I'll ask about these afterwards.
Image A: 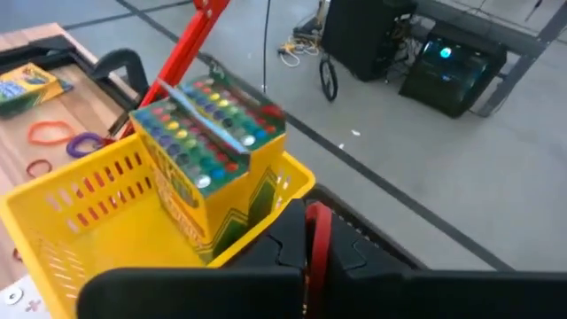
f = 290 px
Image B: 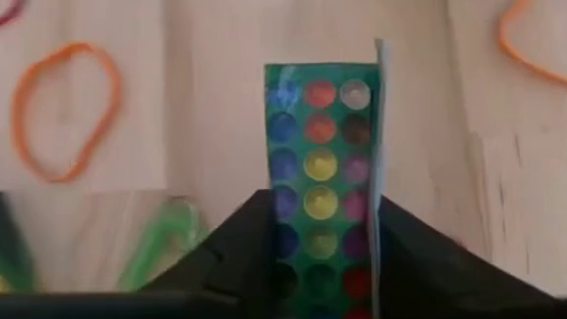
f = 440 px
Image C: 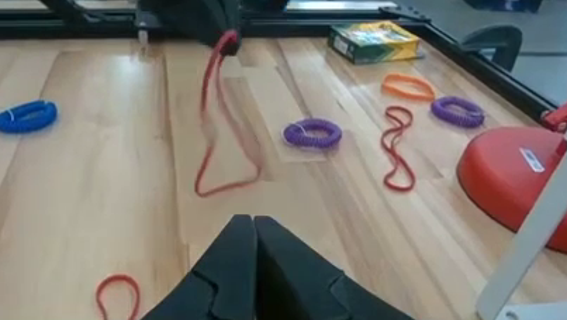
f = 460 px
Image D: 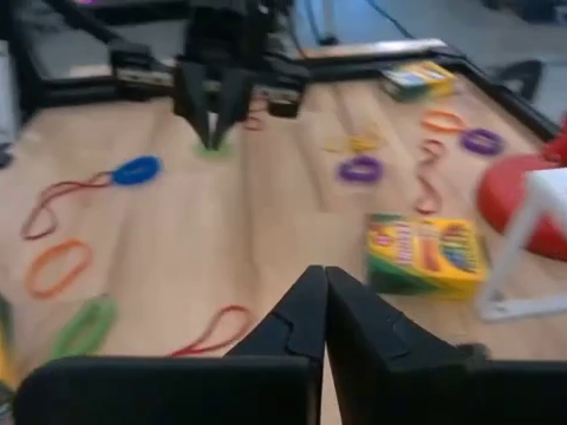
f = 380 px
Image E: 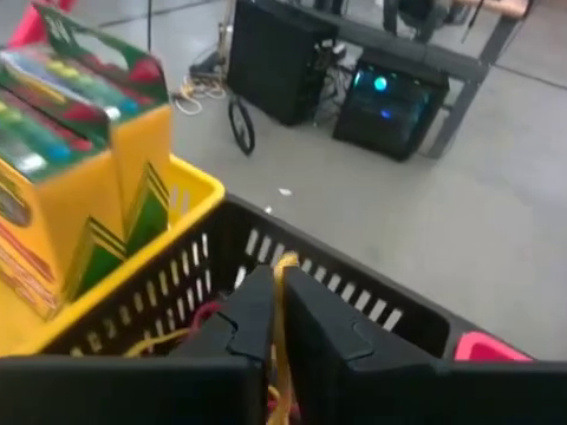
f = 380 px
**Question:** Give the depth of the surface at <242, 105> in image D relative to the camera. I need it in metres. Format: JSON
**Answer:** {"estimate_m": 0.36}

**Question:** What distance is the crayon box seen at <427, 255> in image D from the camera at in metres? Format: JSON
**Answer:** {"estimate_m": 0.32}

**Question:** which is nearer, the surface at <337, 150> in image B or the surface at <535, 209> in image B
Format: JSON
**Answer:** {"estimate": "surface at <337, 150> in image B"}

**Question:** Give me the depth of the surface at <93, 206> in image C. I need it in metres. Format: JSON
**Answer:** {"estimate_m": 0.33}

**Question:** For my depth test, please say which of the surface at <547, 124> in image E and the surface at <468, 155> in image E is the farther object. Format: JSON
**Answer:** {"estimate": "surface at <547, 124> in image E"}

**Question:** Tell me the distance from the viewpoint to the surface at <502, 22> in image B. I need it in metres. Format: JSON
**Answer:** {"estimate_m": 0.20}

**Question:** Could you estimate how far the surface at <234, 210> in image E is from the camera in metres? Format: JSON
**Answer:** {"estimate_m": 0.18}

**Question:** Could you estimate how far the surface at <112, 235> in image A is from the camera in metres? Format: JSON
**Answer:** {"estimate_m": 0.21}

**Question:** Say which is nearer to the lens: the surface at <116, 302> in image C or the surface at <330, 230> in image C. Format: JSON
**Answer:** {"estimate": "surface at <116, 302> in image C"}

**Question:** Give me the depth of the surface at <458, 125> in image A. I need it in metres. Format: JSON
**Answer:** {"estimate_m": 1.97}

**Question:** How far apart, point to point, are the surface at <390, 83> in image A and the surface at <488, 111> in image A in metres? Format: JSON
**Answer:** {"estimate_m": 0.71}

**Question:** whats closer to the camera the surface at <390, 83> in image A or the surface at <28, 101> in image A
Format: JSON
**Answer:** {"estimate": "surface at <28, 101> in image A"}

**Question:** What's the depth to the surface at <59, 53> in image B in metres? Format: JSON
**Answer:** {"estimate_m": 0.21}

